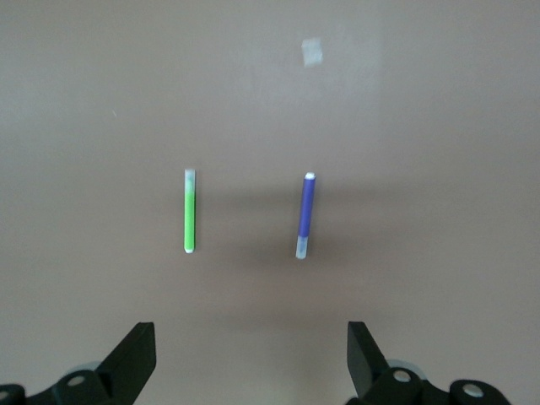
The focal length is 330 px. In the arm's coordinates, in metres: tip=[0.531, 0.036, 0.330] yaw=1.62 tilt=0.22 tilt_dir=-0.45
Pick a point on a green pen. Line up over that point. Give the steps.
Green pen: pixel (190, 173)
Going straight down, the gripper lands at: (289, 186)
Gap right in the picture ~ -0.146 m
Gap up in the picture ~ 0.020 m
Picture right, in the arm's axes = (cos(yaw), sin(yaw)) = (cos(1.62), sin(1.62)) = (-0.049, 0.999)
Picture up, in the arm's axes = (-sin(yaw), cos(yaw)) = (-0.999, -0.049)
Move = gap right * picture right + gap up * picture up = -0.146 * (-0.049, 0.999) + 0.020 * (-0.999, -0.049) = (-0.013, -0.147) m
Goal = tip + move = (0.531, 0.036) + (-0.013, -0.147) = (0.518, -0.111) m
Length of the move = sqrt((-0.013)**2 + (-0.147)**2) = 0.148 m
Lined up already (within 0.02 m)? 0.148 >= 0.02, so no
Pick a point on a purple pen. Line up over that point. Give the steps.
Purple pen: pixel (308, 190)
Going straight down, the gripper lands at: (289, 186)
Gap right in the picture ~ 0.028 m
Gap up in the picture ~ -0.004 m
Picture right, in the arm's axes = (cos(yaw), sin(yaw)) = (cos(1.62), sin(1.62)) = (-0.049, 0.999)
Picture up, in the arm's axes = (-sin(yaw), cos(yaw)) = (-0.999, -0.049)
Move = gap right * picture right + gap up * picture up = 0.028 * (-0.049, 0.999) + (-0.004) * (-0.999, -0.049) = (0.003, 0.028) m
Goal = tip + move = (0.531, 0.036) + (0.003, 0.028) = (0.534, 0.064) m
Length of the move = sqrt(0.003**2 + 0.028**2) = 0.028 m
Lined up already (within 0.02 m)? 0.028 >= 0.02, so no
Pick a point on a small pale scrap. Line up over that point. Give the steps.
Small pale scrap: pixel (312, 51)
Going straight down, the gripper lands at: (289, 186)
Gap right in the picture ~ 0.031 m
Gap up in the picture ~ 0.183 m
Picture right, in the arm's axes = (cos(yaw), sin(yaw)) = (cos(1.62), sin(1.62)) = (-0.049, 0.999)
Picture up, in the arm's axes = (-sin(yaw), cos(yaw)) = (-0.999, -0.049)
Move = gap right * picture right + gap up * picture up = 0.031 * (-0.049, 0.999) + 0.183 * (-0.999, -0.049) = (-0.184, 0.022) m
Goal = tip + move = (0.531, 0.036) + (-0.184, 0.022) = (0.347, 0.058) m
Length of the move = sqrt((-0.184)**2 + 0.022**2) = 0.185 m
Lined up already (within 0.02 m)? 0.185 >= 0.02, so no
